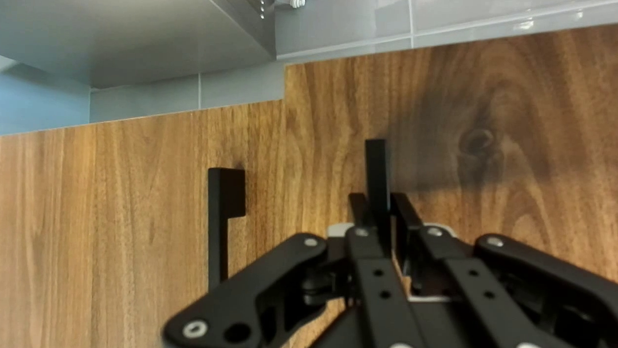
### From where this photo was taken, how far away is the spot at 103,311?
31.4 cm

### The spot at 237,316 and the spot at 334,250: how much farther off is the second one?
3.7 cm

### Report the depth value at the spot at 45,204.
34.3 cm

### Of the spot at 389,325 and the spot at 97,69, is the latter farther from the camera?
yes

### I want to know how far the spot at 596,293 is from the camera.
9.4 cm

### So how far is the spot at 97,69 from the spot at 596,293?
73.7 cm

